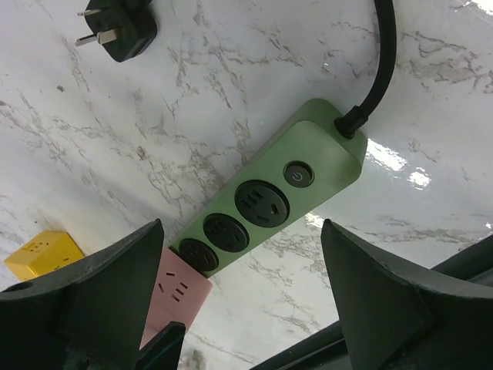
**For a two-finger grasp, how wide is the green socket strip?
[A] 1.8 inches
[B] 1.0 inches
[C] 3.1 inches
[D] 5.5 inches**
A

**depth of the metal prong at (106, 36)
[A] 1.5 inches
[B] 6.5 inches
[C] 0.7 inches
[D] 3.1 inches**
B

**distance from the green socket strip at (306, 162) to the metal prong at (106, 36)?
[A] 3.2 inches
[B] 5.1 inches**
B

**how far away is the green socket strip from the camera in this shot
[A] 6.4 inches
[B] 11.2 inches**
A

